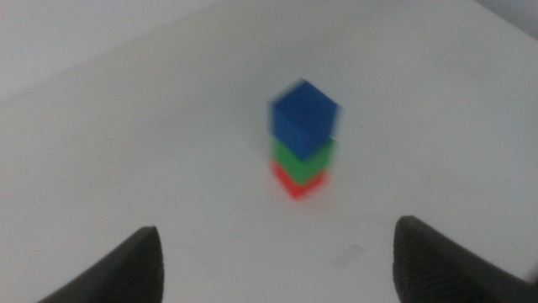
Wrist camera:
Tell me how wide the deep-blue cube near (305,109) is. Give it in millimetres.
63 millimetres.

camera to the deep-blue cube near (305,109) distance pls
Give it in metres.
0.362 metres.

